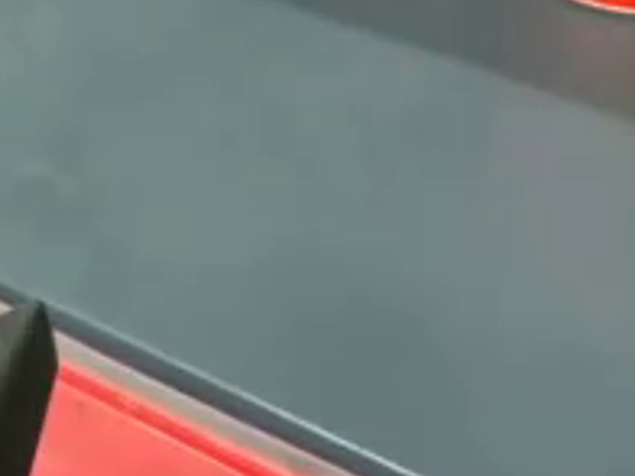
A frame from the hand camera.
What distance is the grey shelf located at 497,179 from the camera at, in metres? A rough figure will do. 0.32 metres.
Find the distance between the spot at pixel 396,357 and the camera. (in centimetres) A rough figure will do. 27 centimetres.
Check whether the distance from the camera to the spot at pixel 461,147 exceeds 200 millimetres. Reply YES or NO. YES.
